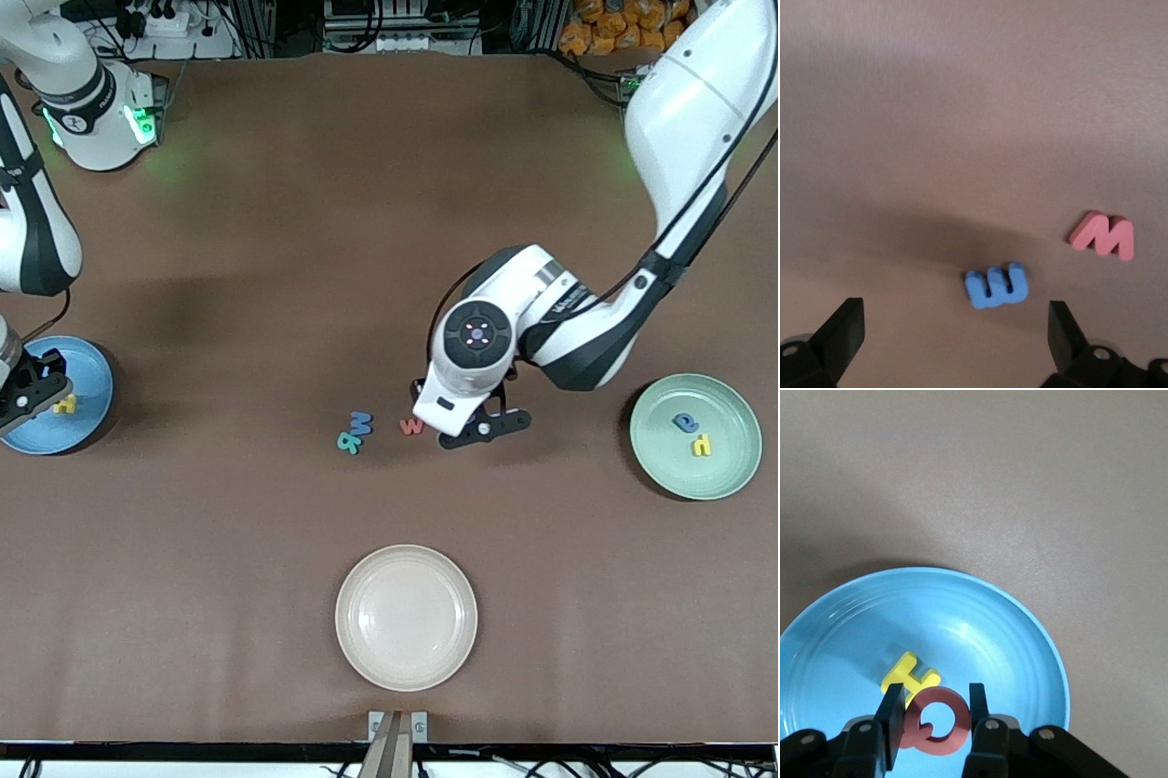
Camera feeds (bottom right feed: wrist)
[request] From where this photo was taken, how far away is the glossy blue plate at <817, 656>? [mm]
[reply] Approx. 192 mm
[request] What's the z-distance of the surface at <911, 658> from the camera? [mm]
[reply] Approx. 201 mm
[request] What depth does the camera see the surface at <1147, 691> at? [mm]
[reply] Approx. 246 mm
